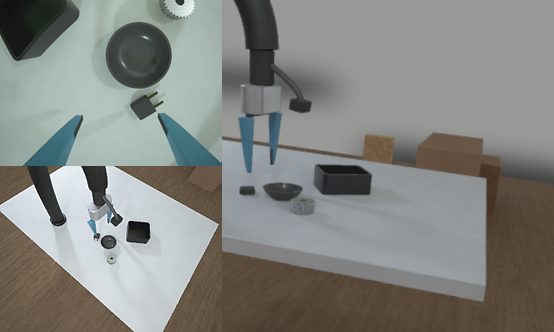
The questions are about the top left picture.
Prompt: For the next grasp on the bin, shift left or shift right?
Response: Left.

Prompt: What is the forward (approach-axis) distance from the jaw tips to the bin in mm?
Response: About 58 mm.

Prompt: Tell me if the bowl is further right than the fingers.
Response: Yes.

Prompt: For alignment with the charger, would you move the gripper left or right?
Response: Right.

